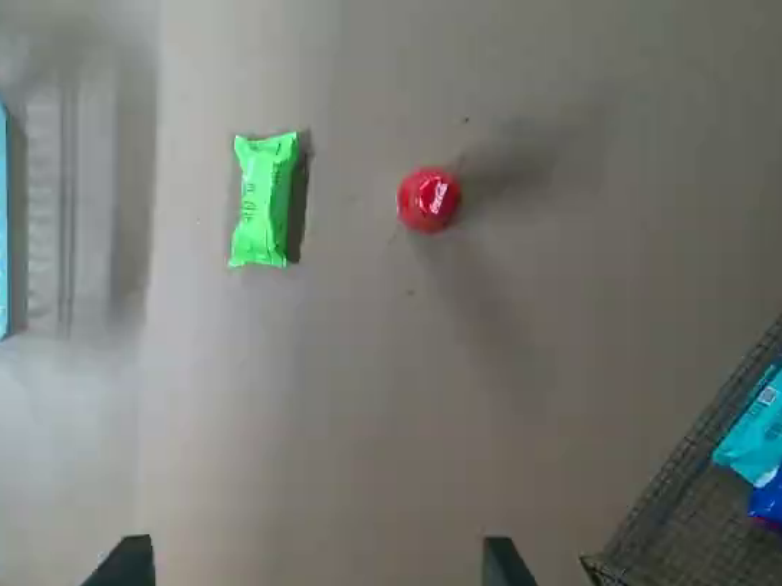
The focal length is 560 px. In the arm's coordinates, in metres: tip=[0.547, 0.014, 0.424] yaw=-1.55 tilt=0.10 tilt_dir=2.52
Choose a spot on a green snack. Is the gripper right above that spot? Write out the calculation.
Green snack: at (266, 198)
Going straight down, the gripper lands at: (371, 319)
Gap right in the image: about -0.094 m
Gap up in the image: about 0.117 m
Image right, in the arm's axes = (cos(yaw), sin(yaw)) = (cos(-1.55), sin(-1.55)) = (0.021, -1.000)
Image up, in the arm's axes = (-sin(yaw), cos(yaw)) = (1.000, 0.021)
Move = gap right * image right + gap up * image up = -0.094 * (0.021, -1.000) + 0.117 * (1.000, 0.021) = (0.115, 0.096) m
New position = tip + move = (0.547, 0.014) + (0.115, 0.096) = (0.662, 0.110) m
Length of the move = sqrt(0.115^2 + 0.096^2) = 0.150 m
Lined up (within 0.02 m)? 0.150 >= 0.02, so no
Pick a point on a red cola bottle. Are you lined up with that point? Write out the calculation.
Red cola bottle: at (430, 198)
Going straight down, the gripper lands at: (371, 319)
Gap right in the image: about 0.045 m
Gap up in the image: about 0.106 m
Image right, in the arm's axes = (cos(yaw), sin(yaw)) = (cos(-1.55), sin(-1.55)) = (0.021, -1.000)
Image up, in the arm's axes = (-sin(yaw), cos(yaw)) = (1.000, 0.021)
Move = gap right * image right + gap up * image up = 0.045 * (0.021, -1.000) + 0.106 * (1.000, 0.021) = (0.107, -0.043) m
New position = tip + move = (0.547, 0.014) + (0.107, -0.043) = (0.654, -0.029) m
Length of the move = sqrt(0.107^2 + (-0.043)^2) = 0.115 m
Lined up (within 0.02 m)? 0.115 >= 0.02, so no
